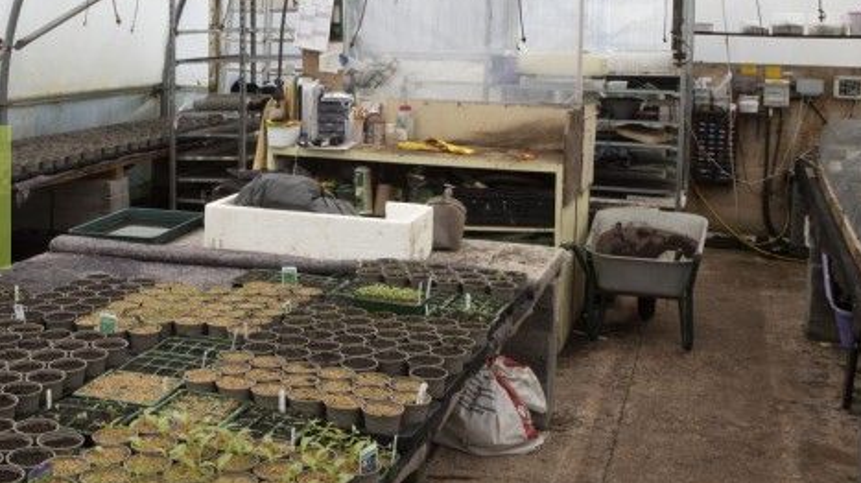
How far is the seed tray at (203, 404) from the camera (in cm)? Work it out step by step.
Opposite edges: (161, 403), (236, 413)
Actual size: about 17.2 cm
Size in pixels = sqrt((236 - 161)^2 + (413 - 403)^2) = 76 px
Focal length: about 1020 px
Distance = focal length * actual size / size in pixels = 1020 * 17.2 / 76 = 230.8 cm
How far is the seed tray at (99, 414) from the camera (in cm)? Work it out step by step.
Opposite edges: (45, 415), (142, 407)
Actual size: about 21.5 cm
Size in pixels = sqrt((142 - 45)^2 + (415 - 407)^2) = 97 px
Distance = focal length * actual size / size in pixels = 1020 * 21.5 / 97 = 226.1 cm
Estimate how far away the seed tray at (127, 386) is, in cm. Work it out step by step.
Opposite edges: (74, 394), (180, 380)
Actual size: about 25.2 cm
Size in pixels = sqrt((180 - 74)^2 + (394 - 380)^2) = 107 px
Distance = focal length * actual size / size in pixels = 1020 * 25.2 / 107 = 240.2 cm
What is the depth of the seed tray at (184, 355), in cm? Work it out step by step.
Opposite edges: (122, 369), (233, 342)
Actual size: about 29.9 cm
Size in pixels = sqrt((233 - 122)^2 + (369 - 342)^2) = 114 px
Distance = focal length * actual size / size in pixels = 1020 * 29.9 / 114 = 267.5 cm
